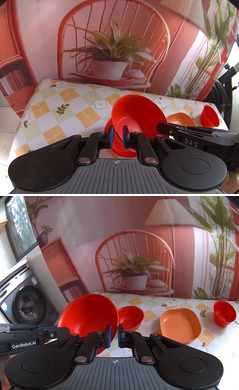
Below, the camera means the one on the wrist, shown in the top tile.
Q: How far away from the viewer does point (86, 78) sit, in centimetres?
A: ~45cm
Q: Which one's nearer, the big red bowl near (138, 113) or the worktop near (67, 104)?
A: The big red bowl
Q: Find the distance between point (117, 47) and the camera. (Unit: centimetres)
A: ~36cm
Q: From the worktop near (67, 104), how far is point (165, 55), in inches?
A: ~17in
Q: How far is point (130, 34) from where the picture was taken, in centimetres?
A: ~32cm
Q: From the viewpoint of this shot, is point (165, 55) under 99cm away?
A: Yes
